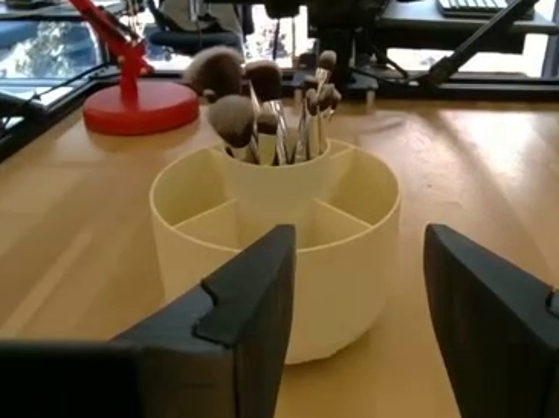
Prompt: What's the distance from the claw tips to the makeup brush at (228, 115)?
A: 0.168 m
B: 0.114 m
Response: A

